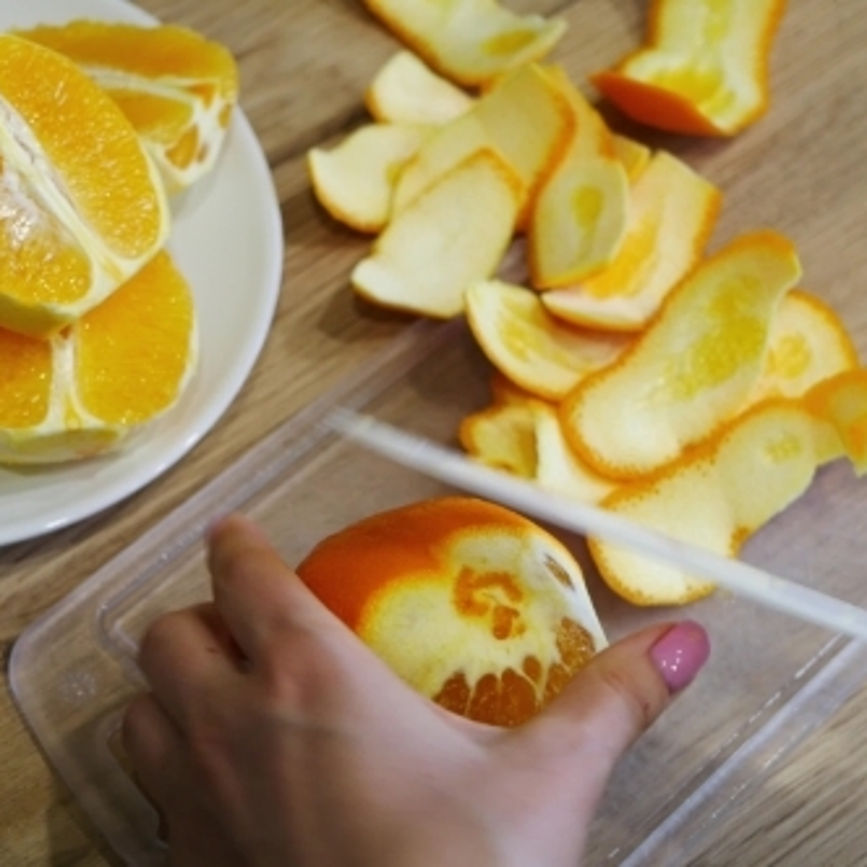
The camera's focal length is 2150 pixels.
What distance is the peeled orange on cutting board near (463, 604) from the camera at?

53 centimeters.

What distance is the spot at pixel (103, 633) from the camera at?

60 centimeters.

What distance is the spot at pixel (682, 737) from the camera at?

59 centimeters.

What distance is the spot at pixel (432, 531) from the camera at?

54 centimeters.

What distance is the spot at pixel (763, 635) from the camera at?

61 centimeters.

